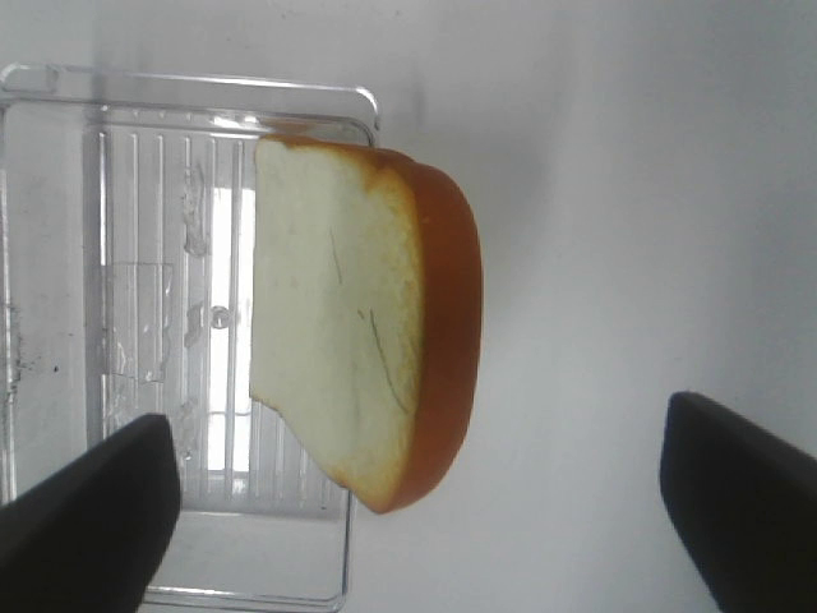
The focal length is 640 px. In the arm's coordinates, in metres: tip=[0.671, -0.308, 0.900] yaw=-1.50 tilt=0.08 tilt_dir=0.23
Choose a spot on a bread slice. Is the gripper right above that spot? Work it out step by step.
Bread slice: at (367, 294)
Where the gripper would land: (408, 369)
Error right in the image ≈ -0.011 m
Error up in the image ≈ 0.011 m
Image right, in the arm's axes = (cos(yaw), sin(yaw)) = (cos(-1.50), sin(-1.50)) = (0.071, -0.997)
Image up, in the arm's axes = (-sin(yaw), cos(yaw)) = (0.997, 0.071)
Move = error right × image right + error up × image up = -0.011 × (0.071, -0.997) + 0.011 × (0.997, 0.071) = (0.010, 0.012) m
Target = tip + move = (0.671, -0.308) + (0.010, 0.012) = (0.681, -0.296) m
Length of the move = √(0.010² + 0.012²) = 0.016 m
Lined up (within 0.02 m)? 0.016 < 0.02, so yes
